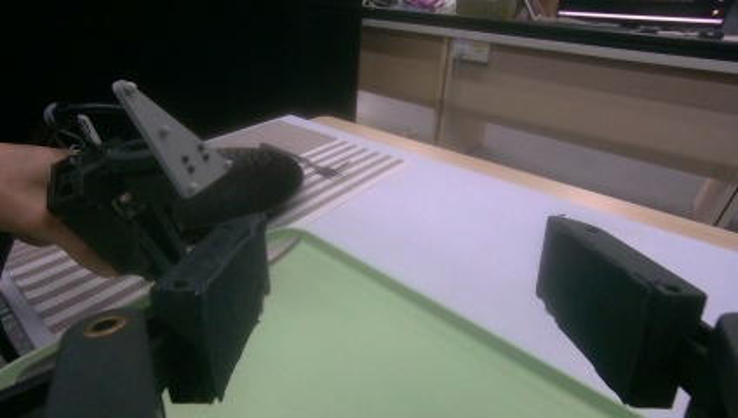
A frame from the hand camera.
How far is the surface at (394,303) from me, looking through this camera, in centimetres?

32.3cm.

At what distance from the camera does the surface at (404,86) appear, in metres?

1.388m.

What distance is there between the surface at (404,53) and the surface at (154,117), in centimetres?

123.8cm.

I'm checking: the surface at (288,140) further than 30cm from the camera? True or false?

True.

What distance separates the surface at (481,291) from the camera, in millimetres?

344mm.

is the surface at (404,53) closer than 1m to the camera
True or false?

False.

